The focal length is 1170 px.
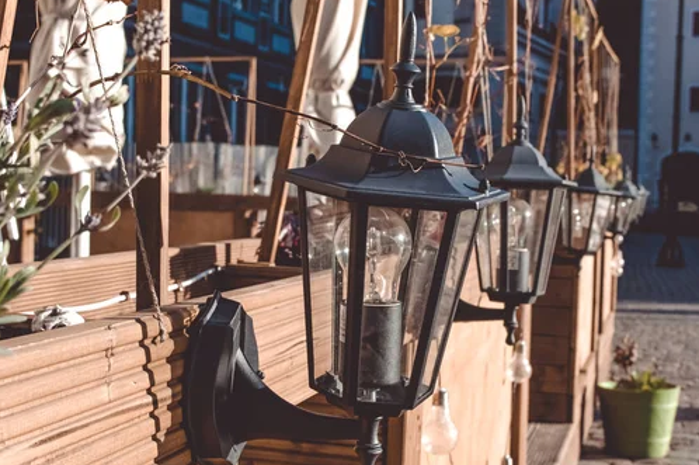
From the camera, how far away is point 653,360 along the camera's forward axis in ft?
40.3

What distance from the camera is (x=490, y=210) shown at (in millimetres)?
3237

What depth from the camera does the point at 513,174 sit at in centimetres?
343

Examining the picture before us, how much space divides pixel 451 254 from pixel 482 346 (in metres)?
2.67

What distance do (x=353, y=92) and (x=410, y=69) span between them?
21.4 m

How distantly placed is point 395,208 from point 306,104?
359 cm

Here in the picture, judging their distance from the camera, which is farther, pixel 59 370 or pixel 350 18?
pixel 350 18

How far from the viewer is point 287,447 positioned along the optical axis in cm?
296

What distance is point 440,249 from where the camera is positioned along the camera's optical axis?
1.71 m

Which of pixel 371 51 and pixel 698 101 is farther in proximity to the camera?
pixel 698 101

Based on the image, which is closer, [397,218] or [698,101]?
[397,218]

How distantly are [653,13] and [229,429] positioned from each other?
138ft

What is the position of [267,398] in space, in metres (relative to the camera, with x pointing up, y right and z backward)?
(-0.23, -0.12, -1.65)

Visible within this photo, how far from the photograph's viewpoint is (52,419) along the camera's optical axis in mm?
1249

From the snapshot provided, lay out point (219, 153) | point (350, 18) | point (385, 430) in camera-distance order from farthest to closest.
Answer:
point (219, 153), point (350, 18), point (385, 430)

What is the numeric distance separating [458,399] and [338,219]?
2.05m

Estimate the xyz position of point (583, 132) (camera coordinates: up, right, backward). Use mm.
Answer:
(958, 2245, -11230)

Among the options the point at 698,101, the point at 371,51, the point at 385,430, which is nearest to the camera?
the point at 385,430

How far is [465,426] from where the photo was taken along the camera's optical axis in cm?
393

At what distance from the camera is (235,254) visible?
3831 millimetres

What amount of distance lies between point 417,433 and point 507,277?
543mm

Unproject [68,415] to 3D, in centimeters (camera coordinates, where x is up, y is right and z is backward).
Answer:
(-20, -31, -129)

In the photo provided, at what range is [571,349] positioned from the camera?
7605mm
